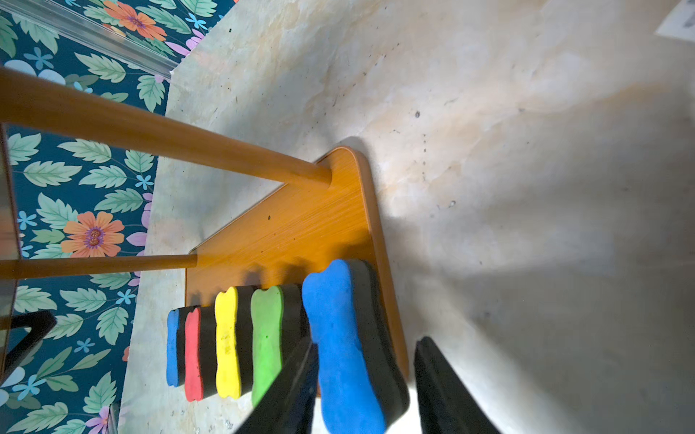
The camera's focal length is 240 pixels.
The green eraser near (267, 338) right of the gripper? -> no
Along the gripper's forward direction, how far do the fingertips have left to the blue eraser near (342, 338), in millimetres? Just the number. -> 12
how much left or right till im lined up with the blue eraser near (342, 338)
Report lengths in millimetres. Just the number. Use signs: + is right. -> -8
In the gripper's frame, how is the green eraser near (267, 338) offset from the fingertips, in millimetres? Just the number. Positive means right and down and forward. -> [-57, 45, 39]
